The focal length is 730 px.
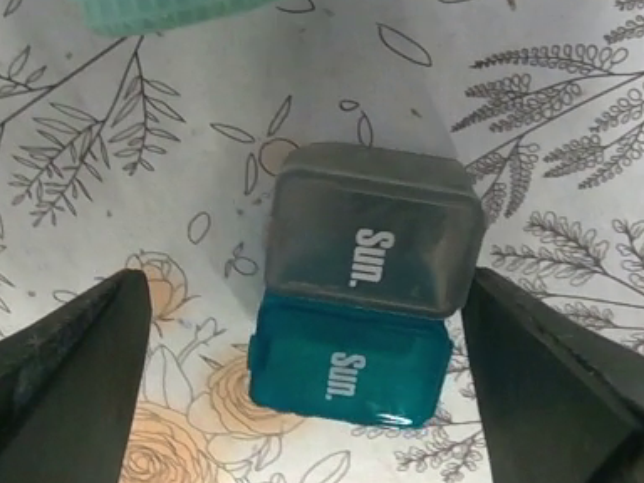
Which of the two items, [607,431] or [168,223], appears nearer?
[607,431]

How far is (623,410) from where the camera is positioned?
3.12 inches

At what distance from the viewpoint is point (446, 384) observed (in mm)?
181

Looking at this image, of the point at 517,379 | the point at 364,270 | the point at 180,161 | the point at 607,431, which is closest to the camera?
the point at 607,431

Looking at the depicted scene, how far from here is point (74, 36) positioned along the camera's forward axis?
14.4cm

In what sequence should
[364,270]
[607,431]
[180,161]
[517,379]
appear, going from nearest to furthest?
1. [607,431]
2. [517,379]
3. [364,270]
4. [180,161]

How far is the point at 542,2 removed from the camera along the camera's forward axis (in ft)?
0.45

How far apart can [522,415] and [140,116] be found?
0.10 metres

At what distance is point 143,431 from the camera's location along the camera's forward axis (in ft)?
0.64

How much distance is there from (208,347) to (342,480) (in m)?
0.05

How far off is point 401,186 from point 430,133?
0.03 meters

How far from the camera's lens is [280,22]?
14.1 centimetres

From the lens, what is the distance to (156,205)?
0.16 meters

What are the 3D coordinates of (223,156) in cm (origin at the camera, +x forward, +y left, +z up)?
(15.5, 2.1, 1.8)

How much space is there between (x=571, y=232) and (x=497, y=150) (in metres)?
0.03

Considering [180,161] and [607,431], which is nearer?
[607,431]

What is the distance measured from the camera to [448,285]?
0.14m

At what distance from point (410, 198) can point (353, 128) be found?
2.9 cm

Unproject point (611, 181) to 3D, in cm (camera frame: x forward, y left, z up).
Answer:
(15.2, -6.1, 1.3)

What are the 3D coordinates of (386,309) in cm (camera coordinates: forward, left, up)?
(14.1, -1.2, -1.3)

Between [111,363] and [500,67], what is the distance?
9.1 centimetres

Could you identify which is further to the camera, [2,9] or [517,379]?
[2,9]

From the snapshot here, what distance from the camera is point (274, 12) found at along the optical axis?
0.458 feet
